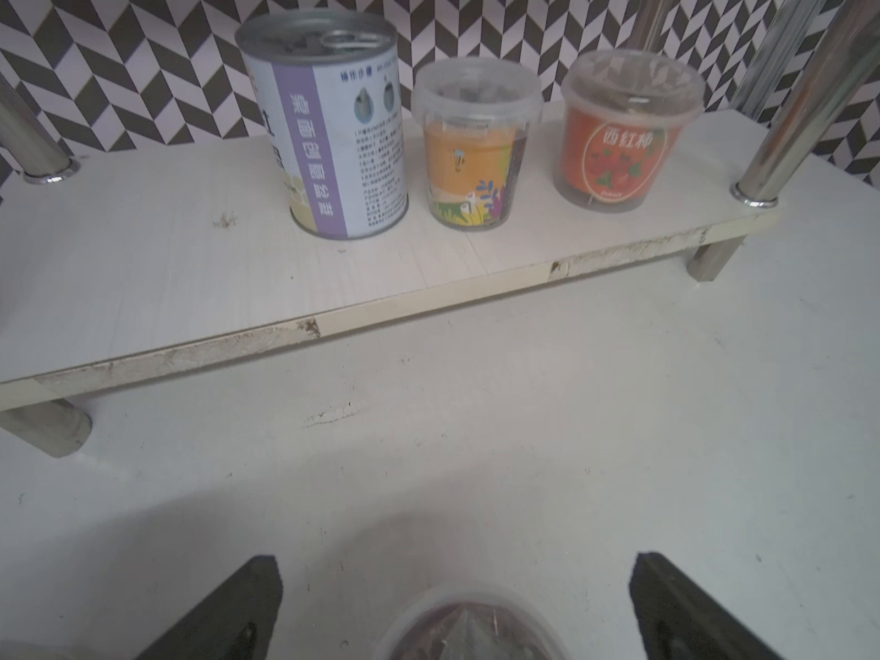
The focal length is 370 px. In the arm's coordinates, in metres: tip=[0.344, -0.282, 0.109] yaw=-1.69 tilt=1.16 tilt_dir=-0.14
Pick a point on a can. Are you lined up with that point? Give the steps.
Can: at (320, 56)
Spot straight below the gripper: (432, 613)
Error right in the image ≈ -0.052 m
Error up in the image ≈ 0.173 m
Image right, in the arm's axes = (cos(yaw), sin(yaw)) = (cos(-1.69), sin(-1.69)) = (-0.119, -0.993)
Image up, in the arm's axes = (-sin(yaw), cos(yaw)) = (0.993, -0.119)
Move = error right × image right + error up × image up = -0.052 × (-0.119, -0.993) + 0.173 × (0.993, -0.119) = (0.178, 0.031) m
Goal = tip + move = (0.344, -0.282) + (0.178, 0.031) = (0.522, -0.251) m
Distance to move = √(0.178² + 0.031²) = 0.181 m
Lined up (within 0.02 m)? 0.181 ≥ 0.02, so no
